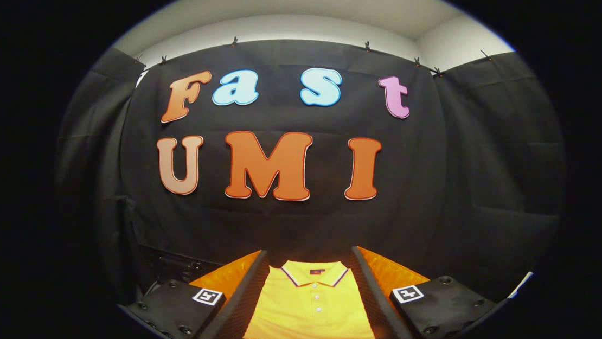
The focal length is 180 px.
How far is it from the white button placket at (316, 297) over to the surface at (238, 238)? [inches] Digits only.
22.0
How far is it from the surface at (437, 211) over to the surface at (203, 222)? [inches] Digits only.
51.6
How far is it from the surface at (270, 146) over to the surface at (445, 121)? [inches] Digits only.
44.8
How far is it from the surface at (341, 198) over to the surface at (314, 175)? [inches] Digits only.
6.6
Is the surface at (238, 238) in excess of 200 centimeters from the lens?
No
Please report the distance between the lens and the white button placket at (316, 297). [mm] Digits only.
284
